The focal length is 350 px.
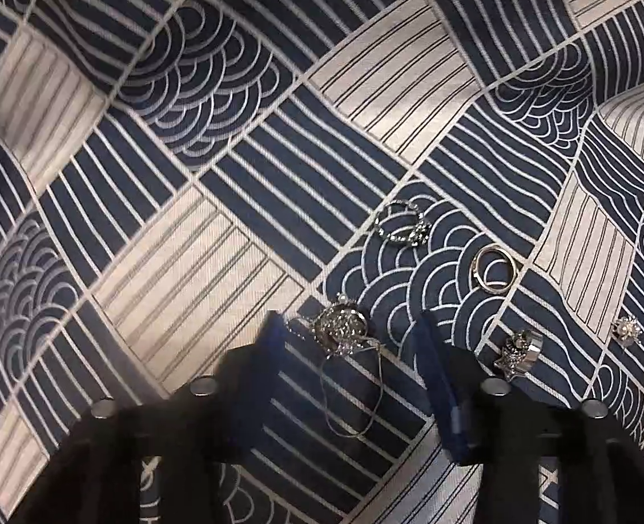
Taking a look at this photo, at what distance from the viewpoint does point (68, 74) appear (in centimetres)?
12.8

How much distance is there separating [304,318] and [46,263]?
13.5 cm

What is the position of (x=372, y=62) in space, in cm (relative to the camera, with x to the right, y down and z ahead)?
(2.4, -10.0, 15.4)

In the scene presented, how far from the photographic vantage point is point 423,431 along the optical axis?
0.13 meters

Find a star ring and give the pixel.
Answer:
[520,351]

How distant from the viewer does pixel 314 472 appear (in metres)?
0.12

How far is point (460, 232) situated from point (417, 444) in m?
0.10

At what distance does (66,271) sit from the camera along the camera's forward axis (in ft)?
0.46

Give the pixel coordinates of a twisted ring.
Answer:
[403,223]

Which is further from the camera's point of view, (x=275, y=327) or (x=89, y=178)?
(x=89, y=178)

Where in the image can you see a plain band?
(492, 267)

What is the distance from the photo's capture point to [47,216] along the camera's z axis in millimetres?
145

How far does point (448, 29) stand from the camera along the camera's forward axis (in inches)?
5.54

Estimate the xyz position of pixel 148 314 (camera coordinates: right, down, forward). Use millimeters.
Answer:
(-74, 23, 137)

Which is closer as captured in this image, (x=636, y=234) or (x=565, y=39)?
(x=565, y=39)

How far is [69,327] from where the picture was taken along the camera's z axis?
131mm

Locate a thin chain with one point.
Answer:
[343,331]

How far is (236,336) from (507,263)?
126 millimetres

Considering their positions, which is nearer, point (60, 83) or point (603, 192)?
point (60, 83)

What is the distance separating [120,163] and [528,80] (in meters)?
0.23

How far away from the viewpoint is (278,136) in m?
0.16

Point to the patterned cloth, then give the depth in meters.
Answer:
(243, 172), 0.156 meters
